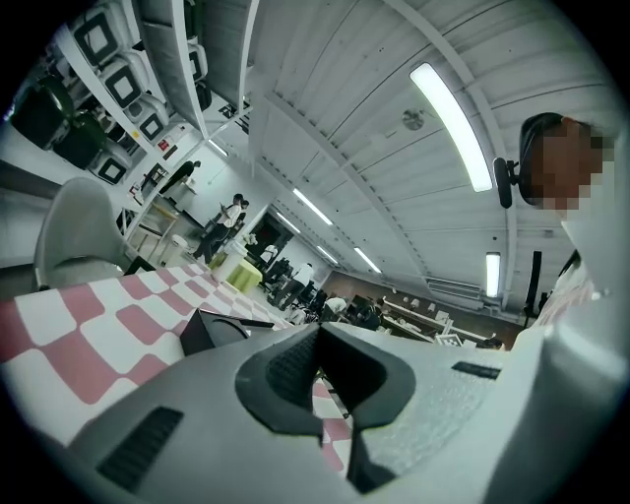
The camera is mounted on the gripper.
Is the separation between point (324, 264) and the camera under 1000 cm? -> yes
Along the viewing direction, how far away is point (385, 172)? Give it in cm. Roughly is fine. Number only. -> 204
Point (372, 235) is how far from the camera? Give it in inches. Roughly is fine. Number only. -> 150
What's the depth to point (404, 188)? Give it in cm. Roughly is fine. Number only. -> 205
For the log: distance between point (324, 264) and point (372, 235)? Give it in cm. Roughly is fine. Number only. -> 212
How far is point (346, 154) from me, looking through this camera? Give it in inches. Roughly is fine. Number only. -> 86
